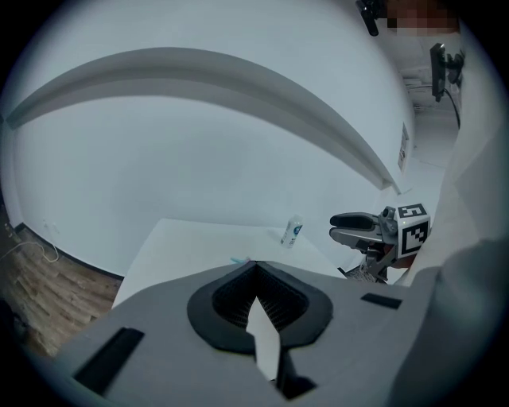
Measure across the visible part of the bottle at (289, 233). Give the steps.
Actual size: about 17.1 cm
Edge pixels: (284, 247), (298, 215)
Size in pixels = sqrt((298 - 284)^2 + (247 - 215)^2) = 35 px
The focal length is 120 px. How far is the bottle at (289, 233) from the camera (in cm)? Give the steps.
Depth = focal length * actual size / size in pixels = 120 * 17.1 / 35 = 58.6 cm
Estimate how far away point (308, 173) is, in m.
0.73
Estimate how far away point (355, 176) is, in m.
0.88
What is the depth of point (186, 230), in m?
0.49
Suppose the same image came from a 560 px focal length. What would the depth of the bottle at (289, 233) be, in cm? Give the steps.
Depth = focal length * actual size / size in pixels = 560 * 17.1 / 35 = 273.6 cm
